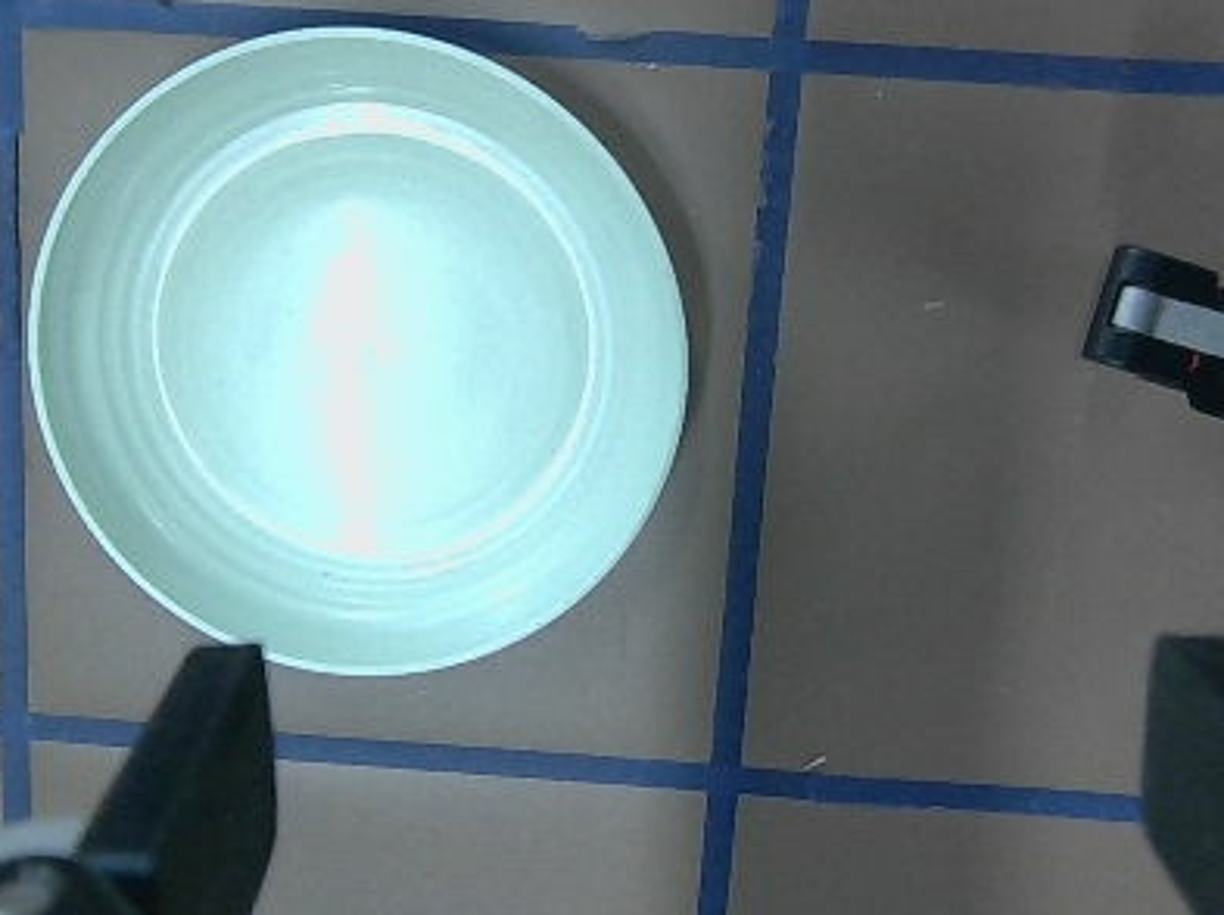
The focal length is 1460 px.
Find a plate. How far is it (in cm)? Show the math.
Pixel: (359, 325)
Opposite edges: (122, 117), (591, 586)
Span in the image = sqrt((591 - 122)^2 + (586 - 117)^2) = 663 px
Physical span ≈ 19.9 cm
Depth = focal length * physical span / span in the image = 1460 * 19.9 / 663 = 43.8 cm
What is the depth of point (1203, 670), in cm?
13.4
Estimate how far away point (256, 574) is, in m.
0.463
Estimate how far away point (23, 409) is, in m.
0.470
